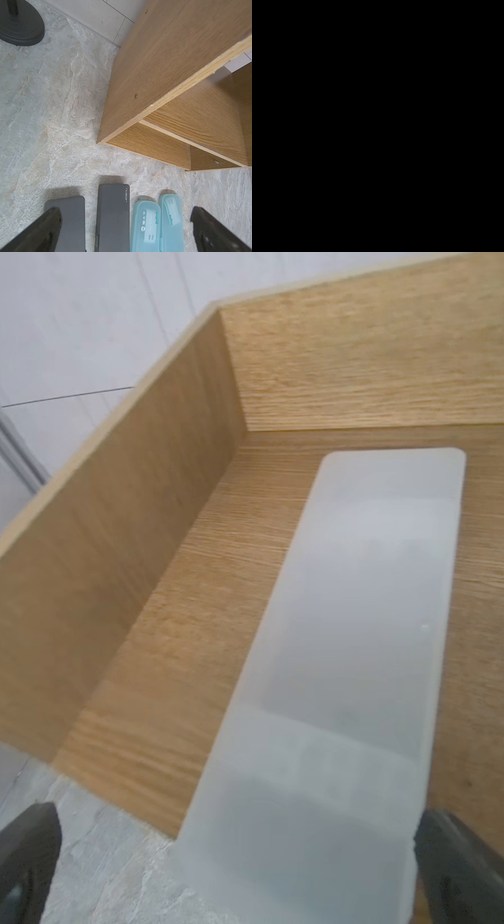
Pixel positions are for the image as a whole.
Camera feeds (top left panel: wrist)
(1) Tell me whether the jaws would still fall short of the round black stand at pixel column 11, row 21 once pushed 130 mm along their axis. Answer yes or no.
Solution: yes
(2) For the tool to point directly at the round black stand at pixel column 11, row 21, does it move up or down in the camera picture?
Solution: up
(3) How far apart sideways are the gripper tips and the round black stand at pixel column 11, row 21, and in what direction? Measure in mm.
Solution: 239 mm to the left
